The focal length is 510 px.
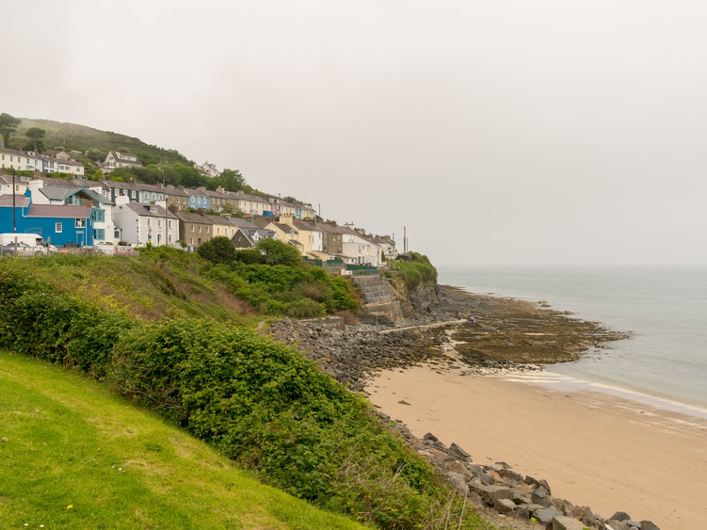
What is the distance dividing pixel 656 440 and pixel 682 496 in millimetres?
5420

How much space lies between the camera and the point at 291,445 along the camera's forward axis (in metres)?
8.02

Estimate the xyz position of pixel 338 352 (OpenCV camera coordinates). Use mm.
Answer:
(-935, 5301, 30552)

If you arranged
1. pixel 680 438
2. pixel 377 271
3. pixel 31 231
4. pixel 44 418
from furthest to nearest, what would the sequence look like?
pixel 377 271
pixel 31 231
pixel 680 438
pixel 44 418

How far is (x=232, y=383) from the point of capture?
30.6ft

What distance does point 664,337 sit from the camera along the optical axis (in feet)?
161

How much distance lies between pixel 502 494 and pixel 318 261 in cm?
4687

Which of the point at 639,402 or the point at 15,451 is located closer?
the point at 15,451

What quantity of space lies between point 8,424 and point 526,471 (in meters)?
13.8

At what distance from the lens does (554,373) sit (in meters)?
32.1

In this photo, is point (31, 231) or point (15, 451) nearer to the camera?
point (15, 451)

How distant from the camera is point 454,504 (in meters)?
9.12

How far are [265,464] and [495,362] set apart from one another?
2822 cm

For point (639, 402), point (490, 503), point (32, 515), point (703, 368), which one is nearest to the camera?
point (32, 515)

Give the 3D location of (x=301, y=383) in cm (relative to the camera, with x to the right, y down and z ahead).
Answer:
(-103, 234, 992)

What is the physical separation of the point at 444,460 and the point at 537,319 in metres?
49.7

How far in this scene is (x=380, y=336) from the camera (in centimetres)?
3953

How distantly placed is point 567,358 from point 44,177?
70.7 metres

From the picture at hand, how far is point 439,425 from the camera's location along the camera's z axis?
1937 cm

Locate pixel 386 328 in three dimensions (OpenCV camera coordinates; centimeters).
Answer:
(294, 572, 4592)

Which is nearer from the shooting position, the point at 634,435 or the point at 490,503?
the point at 490,503

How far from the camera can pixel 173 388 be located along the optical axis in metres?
9.76

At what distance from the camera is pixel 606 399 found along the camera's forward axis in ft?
85.2
